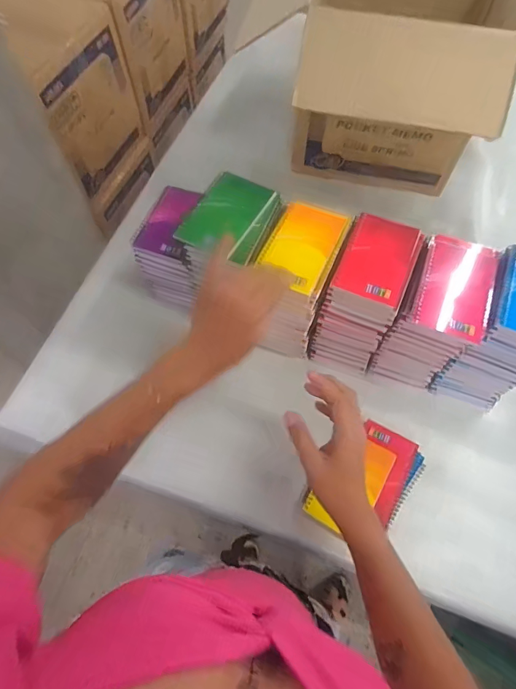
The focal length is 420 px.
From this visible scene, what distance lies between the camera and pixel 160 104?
3.751ft

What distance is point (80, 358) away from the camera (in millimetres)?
735

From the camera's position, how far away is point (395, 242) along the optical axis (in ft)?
1.757

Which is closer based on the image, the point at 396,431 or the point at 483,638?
the point at 396,431

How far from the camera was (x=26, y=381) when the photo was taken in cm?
68.2

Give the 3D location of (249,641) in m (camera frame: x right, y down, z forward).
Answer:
(-0.006, 0.197, 0.277)

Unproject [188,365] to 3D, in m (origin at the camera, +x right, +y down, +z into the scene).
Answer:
(-0.072, 0.021, 0.430)

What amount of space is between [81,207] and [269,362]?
0.606m

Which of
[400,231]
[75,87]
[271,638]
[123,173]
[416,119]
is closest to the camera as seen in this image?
[271,638]

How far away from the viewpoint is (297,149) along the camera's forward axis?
82.0 cm

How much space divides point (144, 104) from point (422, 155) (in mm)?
709

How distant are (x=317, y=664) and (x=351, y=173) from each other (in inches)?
32.13

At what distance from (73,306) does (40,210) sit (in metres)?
0.246

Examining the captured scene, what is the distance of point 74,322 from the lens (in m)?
0.729

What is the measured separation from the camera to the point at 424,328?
584mm

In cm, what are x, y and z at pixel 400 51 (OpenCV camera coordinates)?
(21.4, -43.8, 62.1)

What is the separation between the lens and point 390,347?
63.2 cm

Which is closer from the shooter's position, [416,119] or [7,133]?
[416,119]

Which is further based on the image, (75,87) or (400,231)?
(75,87)

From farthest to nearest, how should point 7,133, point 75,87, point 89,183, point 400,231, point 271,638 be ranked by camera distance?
point 89,183 → point 75,87 → point 7,133 → point 400,231 → point 271,638

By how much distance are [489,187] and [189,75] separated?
36.79 inches

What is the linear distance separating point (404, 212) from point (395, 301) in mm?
446

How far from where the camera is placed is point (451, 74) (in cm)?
60.6
